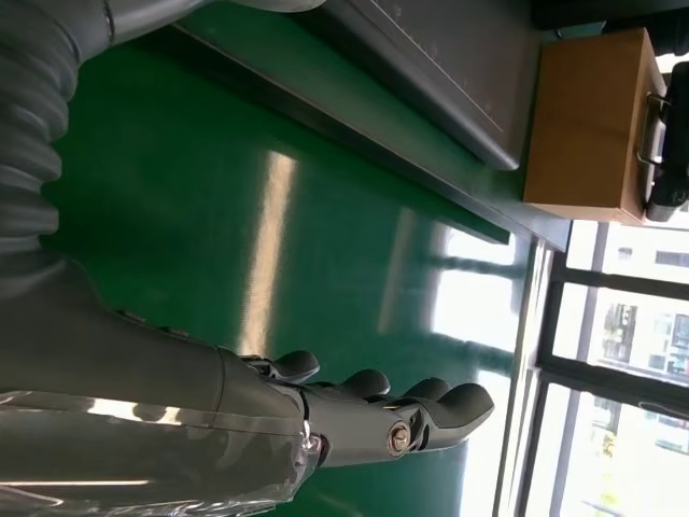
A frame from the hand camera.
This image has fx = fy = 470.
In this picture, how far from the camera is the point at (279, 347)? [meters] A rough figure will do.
About 0.33m.

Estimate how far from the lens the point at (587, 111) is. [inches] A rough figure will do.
It's 19in away.

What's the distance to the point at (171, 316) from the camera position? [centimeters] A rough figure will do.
It's roughly 27cm from the lens.

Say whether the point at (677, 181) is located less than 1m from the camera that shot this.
Yes

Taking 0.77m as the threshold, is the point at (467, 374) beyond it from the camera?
No

